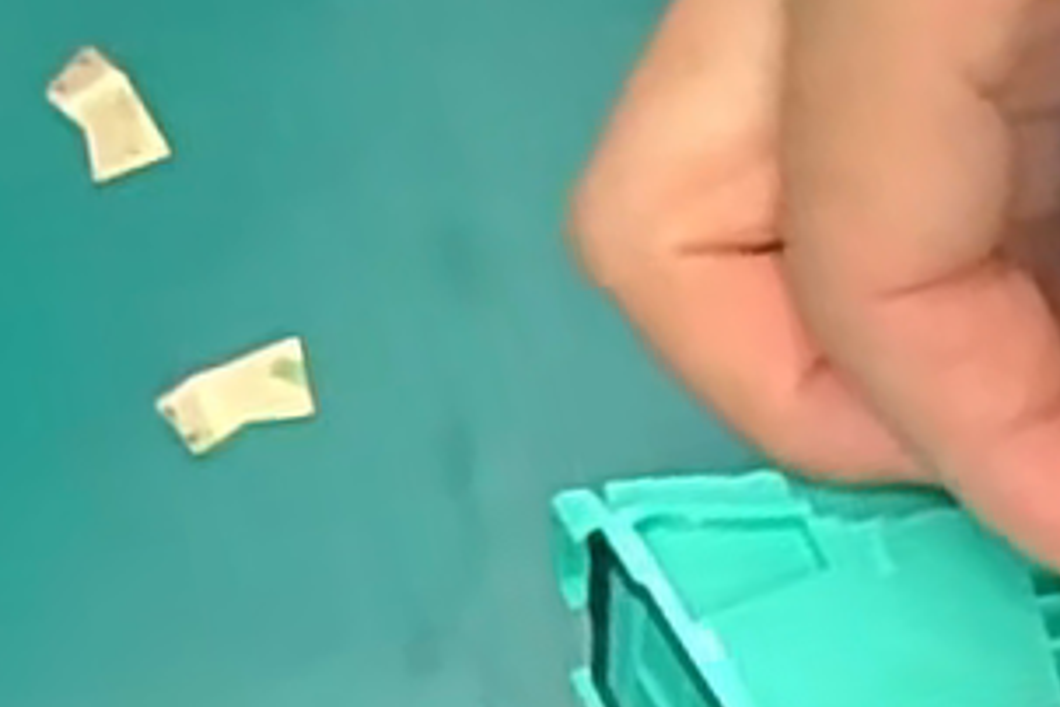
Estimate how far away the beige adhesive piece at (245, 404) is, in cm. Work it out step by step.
Edge pixels: (164, 423), (311, 371)
Real size ≈ 2.2 cm
Size in the image = √((311 - 164)² + (423 - 371)²) = 156 px
Focal length ≈ 2410 px
Distance = focal length · real size / size in the image = 2410 · 2.2 / 156 = 34.0 cm
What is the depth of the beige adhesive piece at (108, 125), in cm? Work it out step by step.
Edge pixels: (75, 54), (142, 174)
Real size ≈ 2.0 cm
Size in the image = √((142 - 75)² + (174 - 54)²) = 137 px
Distance = focal length · real size / size in the image = 2410 · 2.0 / 137 = 35.2 cm
